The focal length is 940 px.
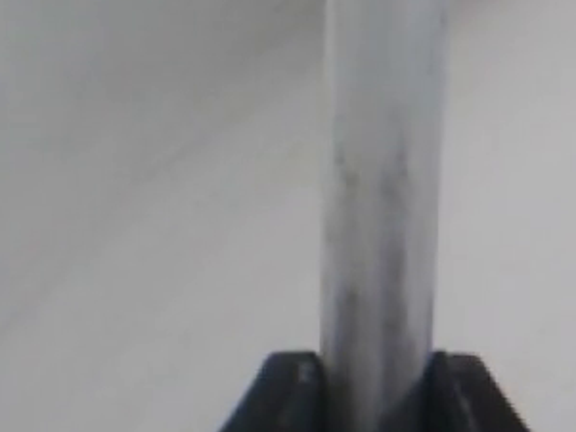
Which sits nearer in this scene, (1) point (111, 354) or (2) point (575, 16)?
(2) point (575, 16)

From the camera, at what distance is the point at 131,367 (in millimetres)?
292

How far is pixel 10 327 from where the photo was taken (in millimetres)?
296

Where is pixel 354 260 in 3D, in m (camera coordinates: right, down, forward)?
(0.008, 0.005, 0.109)

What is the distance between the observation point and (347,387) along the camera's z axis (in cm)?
11.0

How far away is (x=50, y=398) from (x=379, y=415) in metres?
0.21

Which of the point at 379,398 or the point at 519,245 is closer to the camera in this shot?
the point at 379,398

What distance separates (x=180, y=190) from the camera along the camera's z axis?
0.943 ft

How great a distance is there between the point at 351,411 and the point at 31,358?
0.20 metres

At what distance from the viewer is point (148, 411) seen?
292 millimetres

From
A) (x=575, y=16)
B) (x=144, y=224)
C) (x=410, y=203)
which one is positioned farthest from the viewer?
(x=144, y=224)

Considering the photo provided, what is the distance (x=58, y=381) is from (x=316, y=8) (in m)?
0.14

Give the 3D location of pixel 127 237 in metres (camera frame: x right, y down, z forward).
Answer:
(-0.048, 0.006, 0.290)

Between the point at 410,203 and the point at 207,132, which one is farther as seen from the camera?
the point at 207,132

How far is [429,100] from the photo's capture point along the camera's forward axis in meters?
0.11

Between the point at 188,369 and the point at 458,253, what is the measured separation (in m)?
0.09

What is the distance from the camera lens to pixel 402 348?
10.9 centimetres

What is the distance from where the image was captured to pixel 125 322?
0.29m

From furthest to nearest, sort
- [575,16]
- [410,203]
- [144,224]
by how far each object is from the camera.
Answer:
1. [144,224]
2. [575,16]
3. [410,203]

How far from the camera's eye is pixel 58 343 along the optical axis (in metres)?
0.29

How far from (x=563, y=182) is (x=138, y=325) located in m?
0.13

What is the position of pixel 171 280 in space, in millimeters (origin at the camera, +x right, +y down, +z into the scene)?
(-35, 19, 289)

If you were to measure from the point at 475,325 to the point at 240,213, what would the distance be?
78 mm
